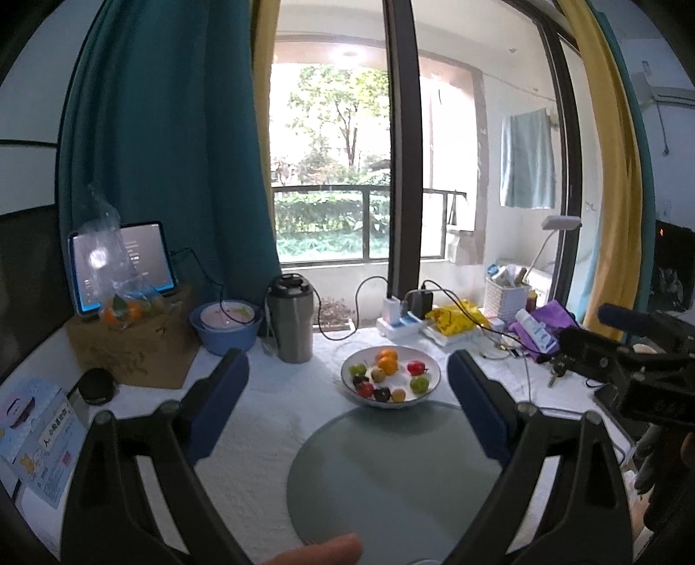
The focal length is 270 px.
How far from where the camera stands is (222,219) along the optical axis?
0.515m

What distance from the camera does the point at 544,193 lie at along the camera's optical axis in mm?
1262

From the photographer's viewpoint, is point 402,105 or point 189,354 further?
point 402,105

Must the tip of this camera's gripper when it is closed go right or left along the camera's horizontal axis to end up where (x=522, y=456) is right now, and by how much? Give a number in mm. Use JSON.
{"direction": "right", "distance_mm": 52}

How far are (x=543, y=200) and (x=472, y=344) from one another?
136.1 centimetres

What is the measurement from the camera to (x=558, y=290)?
919 mm

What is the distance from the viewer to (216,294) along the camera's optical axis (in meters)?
0.617

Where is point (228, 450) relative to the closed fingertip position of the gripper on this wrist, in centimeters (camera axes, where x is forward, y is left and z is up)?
(16.1, 16.3, -20.3)

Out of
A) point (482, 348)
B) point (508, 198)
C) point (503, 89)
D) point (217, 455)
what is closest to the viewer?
point (217, 455)

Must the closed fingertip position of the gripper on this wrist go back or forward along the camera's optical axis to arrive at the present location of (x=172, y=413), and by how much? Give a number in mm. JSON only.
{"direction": "back", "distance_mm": 61}

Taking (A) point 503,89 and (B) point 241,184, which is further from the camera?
(A) point 503,89

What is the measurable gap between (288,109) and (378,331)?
0.694 m

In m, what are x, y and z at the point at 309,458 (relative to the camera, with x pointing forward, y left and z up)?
(0.295, 0.047, -0.236)

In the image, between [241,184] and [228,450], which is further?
[241,184]

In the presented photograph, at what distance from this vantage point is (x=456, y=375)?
104 millimetres

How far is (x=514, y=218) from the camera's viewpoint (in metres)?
1.692

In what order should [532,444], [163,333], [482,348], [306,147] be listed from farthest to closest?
[306,147]
[482,348]
[163,333]
[532,444]

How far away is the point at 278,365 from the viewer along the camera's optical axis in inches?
19.91

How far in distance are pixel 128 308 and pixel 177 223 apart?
10.23 inches

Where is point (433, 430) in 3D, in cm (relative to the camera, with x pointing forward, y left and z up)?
(33.7, -13.1, -22.4)

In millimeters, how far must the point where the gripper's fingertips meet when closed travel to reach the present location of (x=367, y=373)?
375

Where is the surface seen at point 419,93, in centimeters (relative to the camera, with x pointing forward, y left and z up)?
(55.7, -19.7, 49.3)

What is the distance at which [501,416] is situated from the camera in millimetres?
71

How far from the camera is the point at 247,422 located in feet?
1.152

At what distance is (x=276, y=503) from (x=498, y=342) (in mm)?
562

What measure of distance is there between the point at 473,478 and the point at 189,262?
0.705 m

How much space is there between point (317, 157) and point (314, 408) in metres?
0.700
